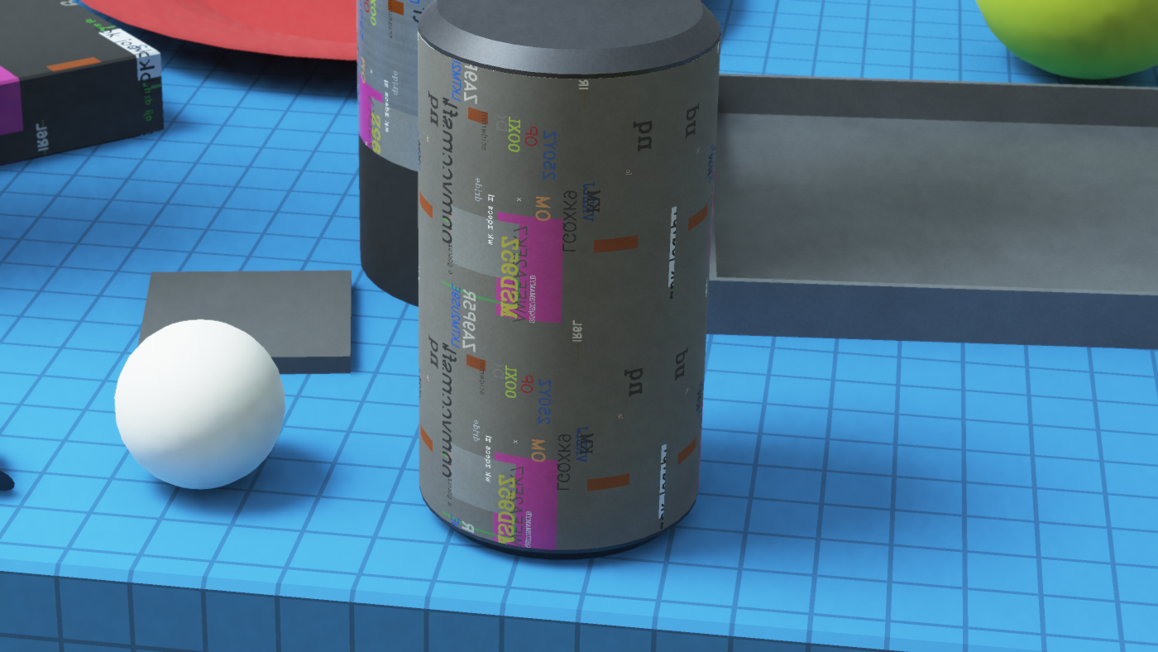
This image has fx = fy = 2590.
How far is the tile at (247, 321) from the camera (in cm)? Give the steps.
True span ≈ 5.5 cm
Edges: (142, 321), (351, 321)
Apparent span = 351 − 142 = 209 px
Distance from the camera = focal length × true span / apparent span = 2590 × 5.5 / 209 = 68.2 cm
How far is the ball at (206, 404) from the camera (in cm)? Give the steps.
True span ≈ 3.9 cm
Edges: (115, 404), (284, 404)
Apparent span = 284 − 115 = 169 px
Distance from the camera = focal length × true span / apparent span = 2590 × 3.9 / 169 = 59.8 cm
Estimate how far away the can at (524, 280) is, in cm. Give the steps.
True span ≈ 6.5 cm
Edges: (418, 280), (708, 280)
Apparent span = 708 − 418 = 290 px
Distance from the camera = focal length × true span / apparent span = 2590 × 6.5 / 290 = 58.1 cm
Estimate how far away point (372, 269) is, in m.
0.72
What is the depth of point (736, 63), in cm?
90.0
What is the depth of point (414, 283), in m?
0.71
